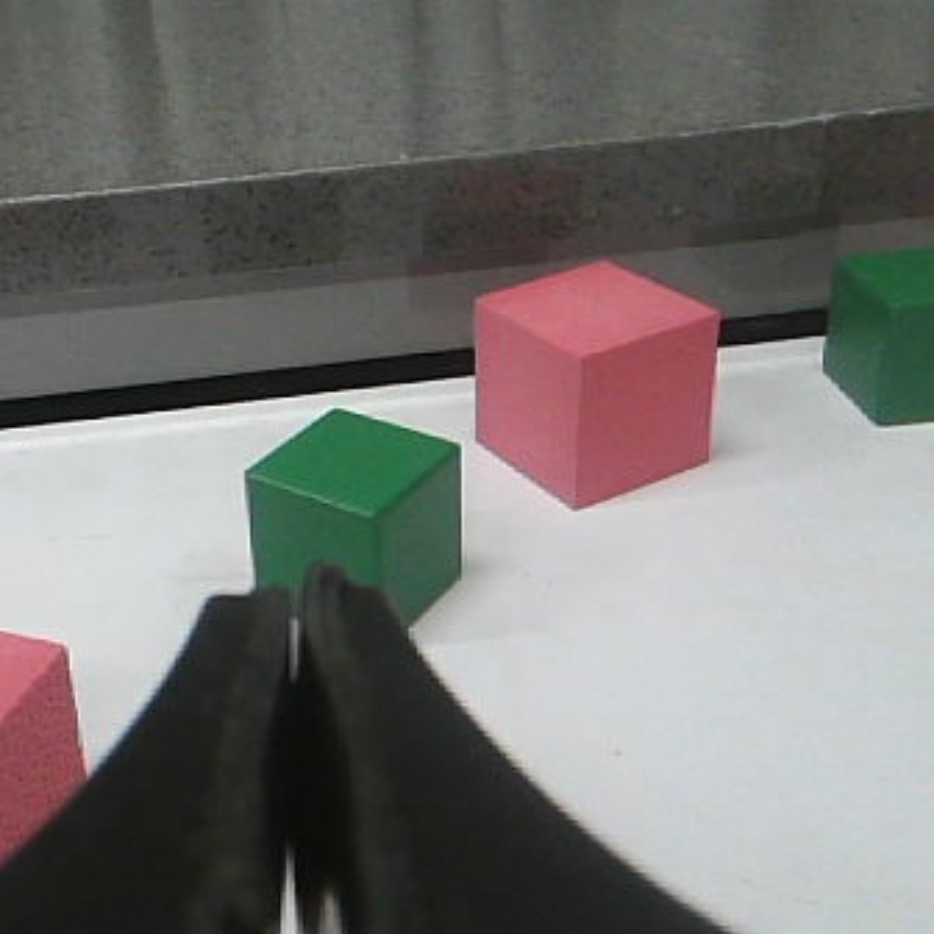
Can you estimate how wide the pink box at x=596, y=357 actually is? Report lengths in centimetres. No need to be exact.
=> 8 centimetres
